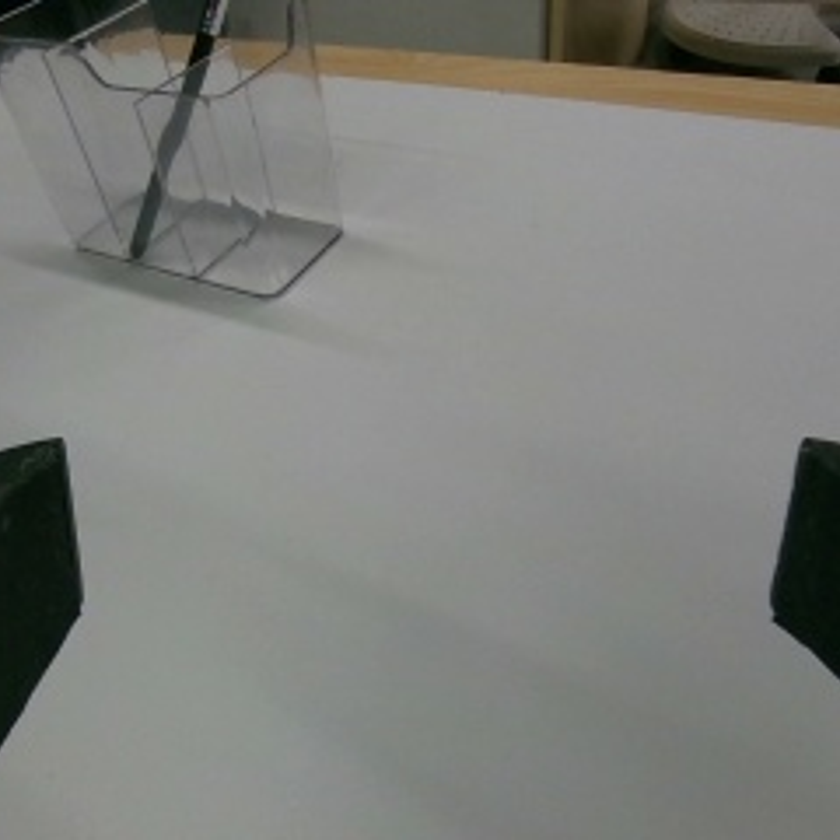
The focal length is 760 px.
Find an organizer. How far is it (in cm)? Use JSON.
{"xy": [124, 127], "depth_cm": 28.7}
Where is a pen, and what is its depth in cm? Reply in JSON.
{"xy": [148, 218], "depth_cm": 31.8}
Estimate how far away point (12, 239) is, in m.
0.39
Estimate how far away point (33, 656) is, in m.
0.08
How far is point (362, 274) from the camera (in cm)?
32.0
